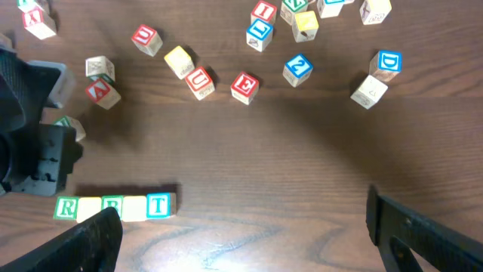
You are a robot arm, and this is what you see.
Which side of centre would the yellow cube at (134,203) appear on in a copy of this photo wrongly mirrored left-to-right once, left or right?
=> right
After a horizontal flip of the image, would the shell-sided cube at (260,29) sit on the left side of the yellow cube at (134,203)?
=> yes
